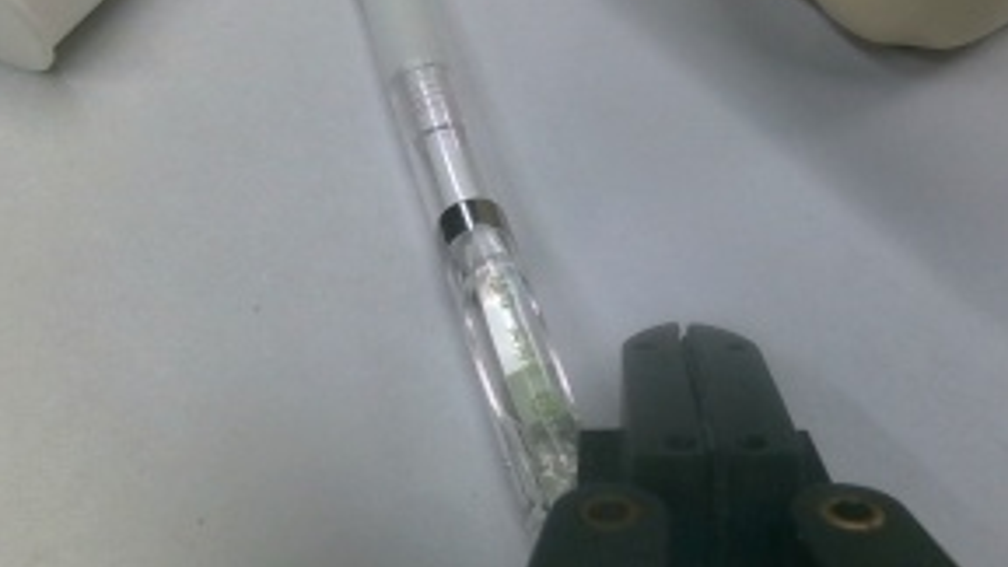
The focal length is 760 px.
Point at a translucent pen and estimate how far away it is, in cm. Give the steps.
Pixel: (519, 372)
Edges: (440, 224), (500, 205)
Span in the image = sqrt((500 - 440)^2 + (224 - 205)^2) = 63 px
Actual span ≈ 1.0 cm
Depth = focal length * actual span / span in the image = 760 * 1.0 / 63 = 12.1 cm
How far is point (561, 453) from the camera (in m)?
0.099
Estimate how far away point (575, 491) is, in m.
0.073
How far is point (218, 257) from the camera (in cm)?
12.3
